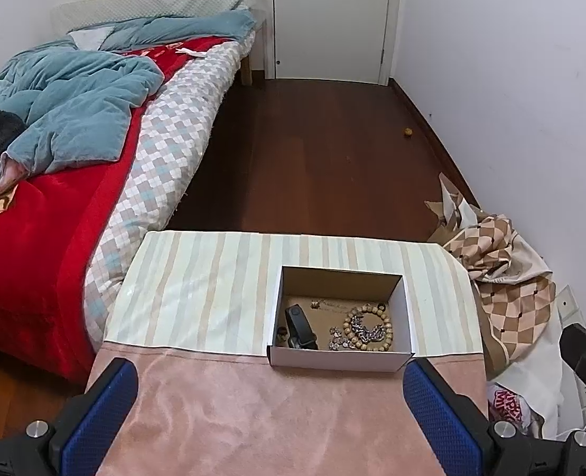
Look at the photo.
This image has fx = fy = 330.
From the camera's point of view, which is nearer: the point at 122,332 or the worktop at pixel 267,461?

The worktop at pixel 267,461.

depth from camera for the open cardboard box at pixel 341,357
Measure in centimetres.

37.2 cm.

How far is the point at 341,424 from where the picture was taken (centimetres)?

36.1 cm.

